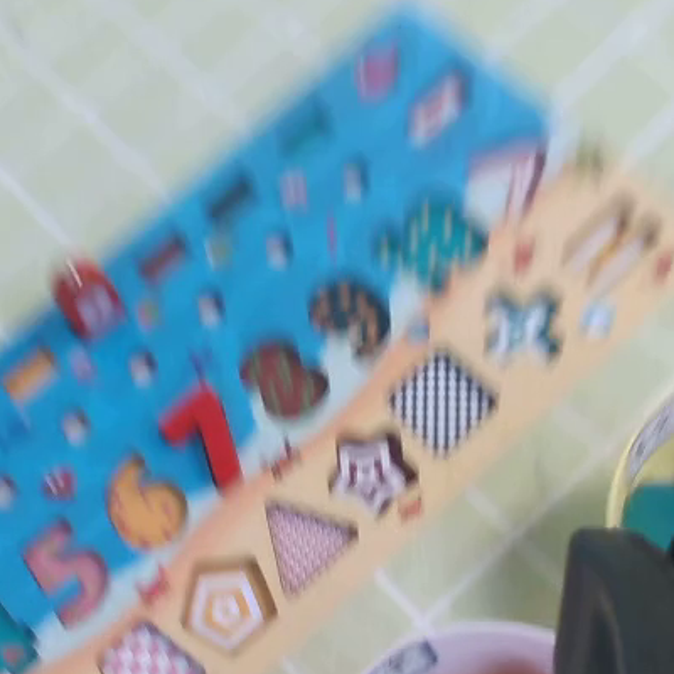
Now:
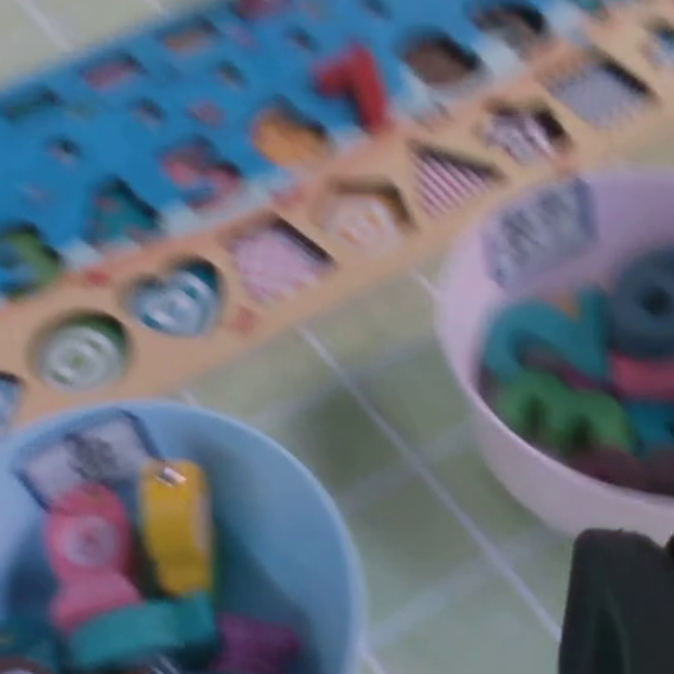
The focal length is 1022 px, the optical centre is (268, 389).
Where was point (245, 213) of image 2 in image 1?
[114, 620]
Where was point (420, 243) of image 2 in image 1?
[285, 630]
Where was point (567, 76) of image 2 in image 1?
[413, 388]
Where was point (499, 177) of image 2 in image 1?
[353, 534]
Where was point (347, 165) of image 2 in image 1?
[209, 543]
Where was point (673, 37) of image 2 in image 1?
[513, 309]
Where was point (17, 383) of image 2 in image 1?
out of view
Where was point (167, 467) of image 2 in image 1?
out of view
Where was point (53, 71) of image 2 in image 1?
out of view
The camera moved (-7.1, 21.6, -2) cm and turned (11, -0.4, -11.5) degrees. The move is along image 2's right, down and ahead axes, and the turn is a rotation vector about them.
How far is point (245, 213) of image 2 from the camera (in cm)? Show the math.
Same point in image 1: (114, 620)
Lens distortion: small
Corrected for the turn = (114, 620) rotated by (-11, 0.4, 11.5) degrees = (46, 799)
Parallax in y = 799 - 213 = 586 px
Pixels from centre = 799 - 389 = 410 px
Depth = (focal length · move down - pixels from centre · move ahead) / parallax = (1022 · 21.6 - 410 · (-2)) / 586 = (22075.2 - (-820)) / 586 = 22895.2 / 586 = 39.1 cm
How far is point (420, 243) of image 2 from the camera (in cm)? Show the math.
Same point in image 1: (285, 630)
Lens distortion: small
Corrected for the turn = (285, 630) rotated by (-11, 0.4, 11.5) degrees = (221, 848)
Parallax in y = 848 - 243 = 605 px
Pixels from centre = 848 - 389 = 459 px
Depth = (focal length · move down - pixels from centre · move ahead) / parallax = (1022 · 21.6 - 459 · (-2)) / 605 = (22075.2 - (-918)) / 605 = 22993.2 / 605 = 38.0 cm
